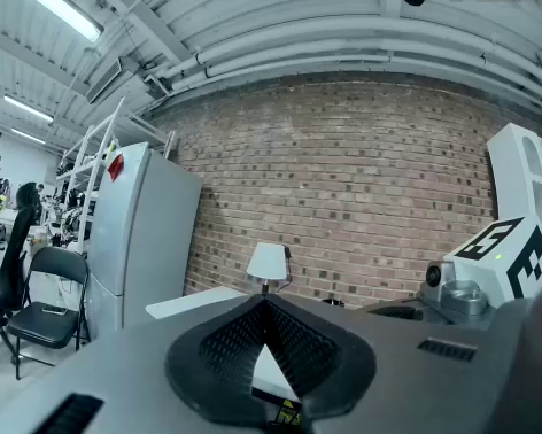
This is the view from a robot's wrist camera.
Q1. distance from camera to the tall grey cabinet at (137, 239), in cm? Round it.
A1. About 79 centimetres from the camera.

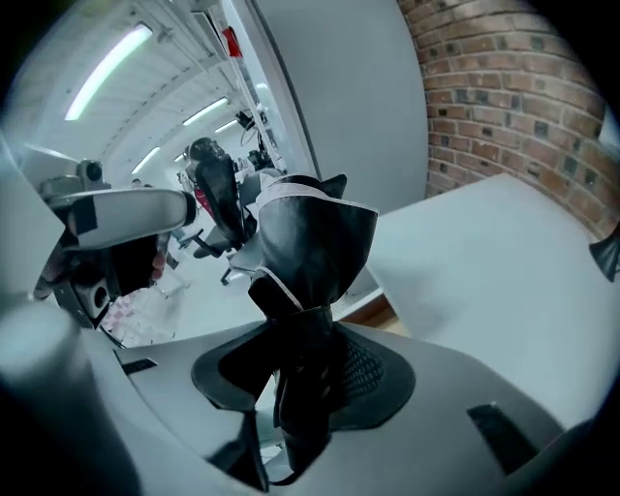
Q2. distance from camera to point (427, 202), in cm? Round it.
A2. About 22 centimetres from the camera.

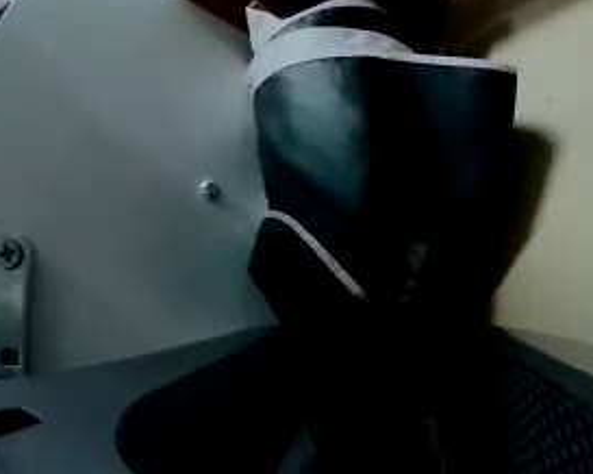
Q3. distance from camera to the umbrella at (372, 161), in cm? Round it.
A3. About 9 centimetres from the camera.

